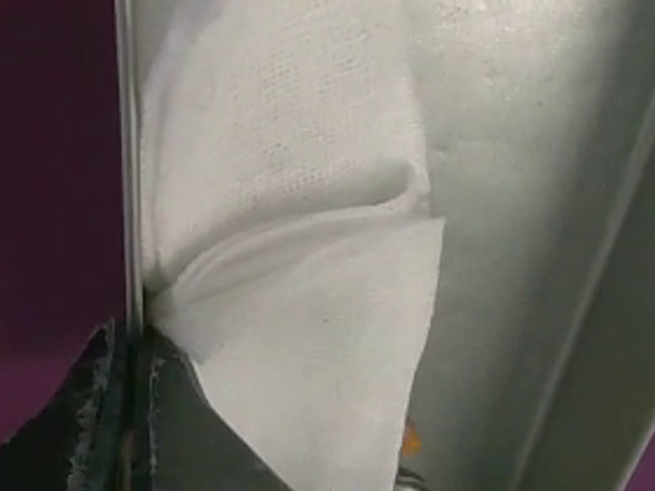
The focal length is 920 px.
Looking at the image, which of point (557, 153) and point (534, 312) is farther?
point (534, 312)

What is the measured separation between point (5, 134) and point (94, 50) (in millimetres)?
30

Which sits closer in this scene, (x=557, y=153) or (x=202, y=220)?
(x=202, y=220)

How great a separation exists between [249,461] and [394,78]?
6.9 cm

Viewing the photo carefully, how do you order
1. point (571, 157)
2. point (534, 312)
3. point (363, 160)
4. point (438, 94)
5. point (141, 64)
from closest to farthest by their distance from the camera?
point (141, 64) < point (363, 160) < point (438, 94) < point (571, 157) < point (534, 312)

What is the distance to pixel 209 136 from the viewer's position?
12.9cm

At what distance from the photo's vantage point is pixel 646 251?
0.646 feet

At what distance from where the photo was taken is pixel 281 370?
15.2cm

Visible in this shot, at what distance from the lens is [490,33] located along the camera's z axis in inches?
6.39

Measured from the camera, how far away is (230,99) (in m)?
0.127

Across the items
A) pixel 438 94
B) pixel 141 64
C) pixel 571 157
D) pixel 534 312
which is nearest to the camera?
pixel 141 64

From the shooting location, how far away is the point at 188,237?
136mm

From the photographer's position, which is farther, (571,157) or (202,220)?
(571,157)

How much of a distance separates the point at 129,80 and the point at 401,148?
1.83 inches

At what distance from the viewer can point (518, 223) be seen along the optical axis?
195mm

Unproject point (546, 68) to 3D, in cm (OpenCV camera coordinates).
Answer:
(3.9, -3.2, 17.2)

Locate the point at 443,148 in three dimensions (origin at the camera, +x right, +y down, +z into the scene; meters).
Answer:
(0.021, -0.018, 0.175)

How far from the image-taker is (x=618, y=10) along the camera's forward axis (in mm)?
169

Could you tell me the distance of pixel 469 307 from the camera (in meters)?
0.207

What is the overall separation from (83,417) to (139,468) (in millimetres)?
14

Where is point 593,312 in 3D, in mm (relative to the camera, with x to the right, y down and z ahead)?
(58, 14, 214)

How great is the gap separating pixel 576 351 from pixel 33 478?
160 mm

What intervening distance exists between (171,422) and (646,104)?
0.407 feet
